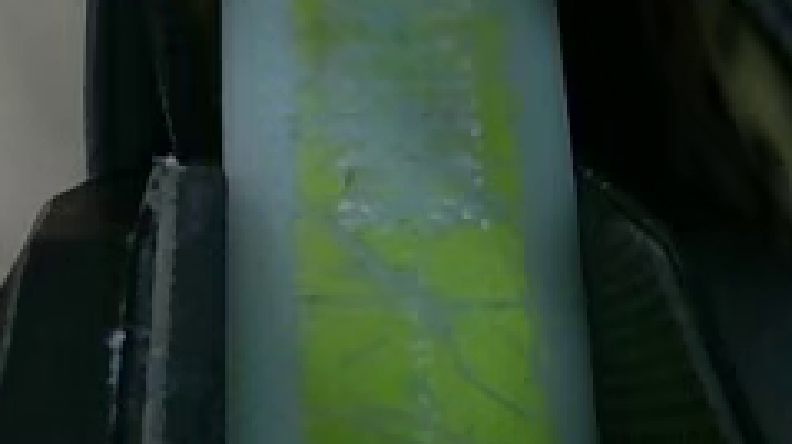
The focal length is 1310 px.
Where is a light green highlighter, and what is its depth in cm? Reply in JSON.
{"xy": [412, 260], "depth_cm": 8.1}
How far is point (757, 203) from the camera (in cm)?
8.4
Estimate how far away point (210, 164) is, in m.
0.092
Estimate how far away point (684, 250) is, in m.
0.075
